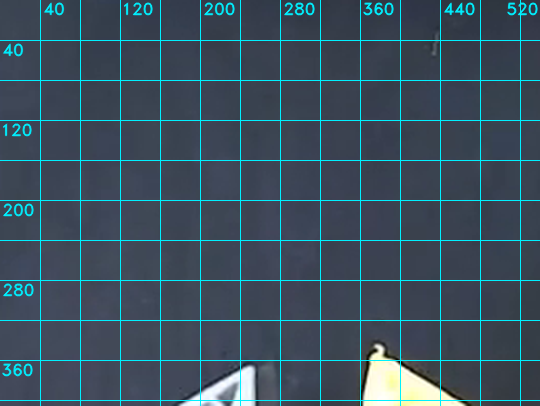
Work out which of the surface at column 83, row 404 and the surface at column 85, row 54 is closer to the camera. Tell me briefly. It looks like the surface at column 83, row 404 is nearer.
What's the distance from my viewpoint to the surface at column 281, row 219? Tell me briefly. It's roughly 18.1 centimetres from the lens.
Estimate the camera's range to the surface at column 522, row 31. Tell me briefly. 22.1 centimetres from the camera.
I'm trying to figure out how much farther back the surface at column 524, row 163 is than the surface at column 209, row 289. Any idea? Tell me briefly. 3.2 centimetres.
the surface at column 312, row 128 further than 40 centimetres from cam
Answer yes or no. no
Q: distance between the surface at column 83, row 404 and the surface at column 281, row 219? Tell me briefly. My estimate is 5.1 centimetres.
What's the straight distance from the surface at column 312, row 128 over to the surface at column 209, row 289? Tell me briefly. It's about 4.3 centimetres.
